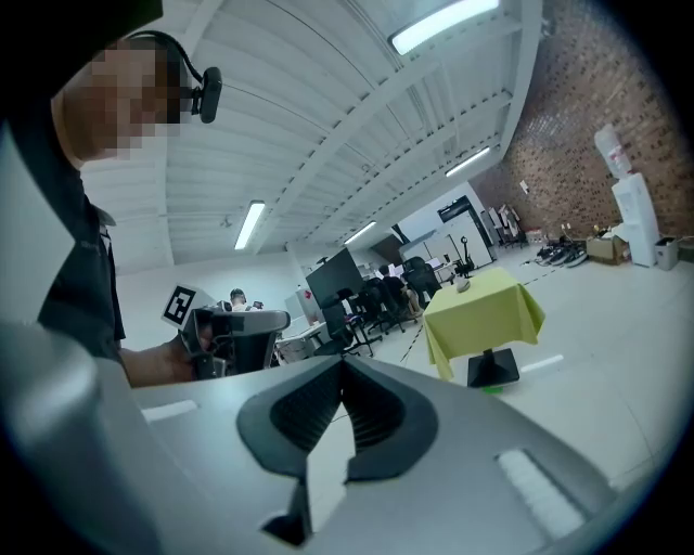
Give me the range from the camera to the point at (x=253, y=133). Roughly is fine.
Answer:
1.2 metres
How far into the scene is the point at (x=384, y=163), counting from the camera? Roughly is fine.
Answer:
2.6 metres
Looking at this photo, would you say the point at (x=266, y=184) is nearer to the camera than the point at (x=392, y=155)?
Answer:
yes
Please report the distance between the lens and the point at (x=277, y=211). Roughly is fine.
Answer:
2.6 metres
please estimate depth for the point at (x=402, y=143)
Roughly is fine.
Answer:
2.2 metres
does the camera sit more than 4 metres from the point at (x=393, y=346)
Answer:
no
How far are the point at (x=277, y=211) and the point at (x=402, y=143) from each other? Roughly is fine.
Answer:
2.4 metres
